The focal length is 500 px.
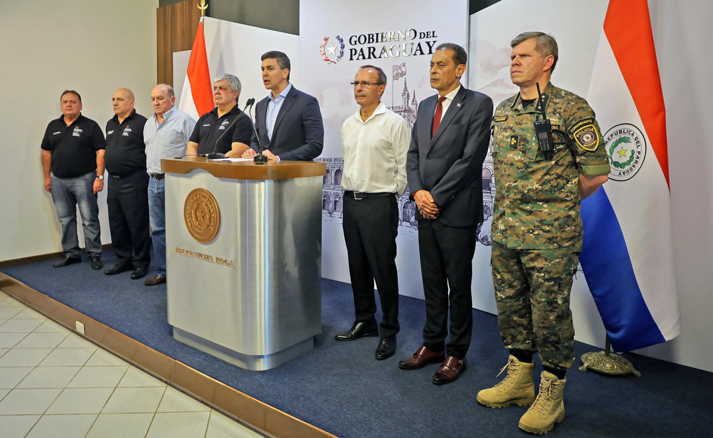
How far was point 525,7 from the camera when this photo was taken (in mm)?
3174

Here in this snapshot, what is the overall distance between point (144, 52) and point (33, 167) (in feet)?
5.99

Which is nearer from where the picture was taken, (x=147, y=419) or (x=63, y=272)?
(x=147, y=419)

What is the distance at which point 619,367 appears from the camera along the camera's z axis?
2.57 meters

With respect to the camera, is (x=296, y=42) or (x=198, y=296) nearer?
(x=198, y=296)

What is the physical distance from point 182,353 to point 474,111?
203 cm

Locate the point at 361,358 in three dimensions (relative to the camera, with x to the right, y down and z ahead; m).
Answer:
(0.03, 0.76, 2.70)

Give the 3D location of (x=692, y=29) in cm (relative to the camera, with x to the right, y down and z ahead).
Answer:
(173, -98, 255)

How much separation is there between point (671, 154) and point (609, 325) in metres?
0.98

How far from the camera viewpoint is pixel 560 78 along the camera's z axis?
3045 mm

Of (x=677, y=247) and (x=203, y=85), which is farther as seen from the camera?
(x=203, y=85)

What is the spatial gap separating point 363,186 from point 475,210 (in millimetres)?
642

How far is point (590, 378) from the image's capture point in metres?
2.52

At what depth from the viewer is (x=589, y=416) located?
2.13 meters

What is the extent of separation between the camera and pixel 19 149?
4.88m

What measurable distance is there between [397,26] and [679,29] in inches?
74.2

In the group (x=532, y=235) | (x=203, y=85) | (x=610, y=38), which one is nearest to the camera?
(x=532, y=235)

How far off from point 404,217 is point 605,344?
1721 millimetres

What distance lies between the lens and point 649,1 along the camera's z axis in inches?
103

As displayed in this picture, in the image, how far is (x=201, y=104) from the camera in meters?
4.96

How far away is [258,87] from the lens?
4844 mm

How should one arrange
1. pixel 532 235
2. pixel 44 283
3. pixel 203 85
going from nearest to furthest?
pixel 532 235, pixel 44 283, pixel 203 85

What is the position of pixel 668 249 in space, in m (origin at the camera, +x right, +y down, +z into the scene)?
(1.52, 0.15, 2.42)
